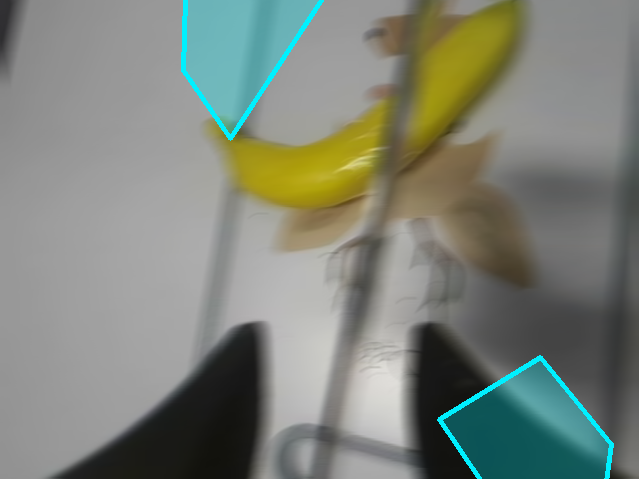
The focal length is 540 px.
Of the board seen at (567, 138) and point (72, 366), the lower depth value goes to the board seen at (567, 138).
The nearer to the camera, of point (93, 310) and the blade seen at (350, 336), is the blade seen at (350, 336).
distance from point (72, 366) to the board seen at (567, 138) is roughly 32.1 cm
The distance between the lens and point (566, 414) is 26.0 cm.
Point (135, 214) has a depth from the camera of 35.0 cm.
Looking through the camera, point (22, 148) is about 38.3 cm away.
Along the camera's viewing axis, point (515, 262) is 27.2 cm out.
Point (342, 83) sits 31.1 cm from the camera.
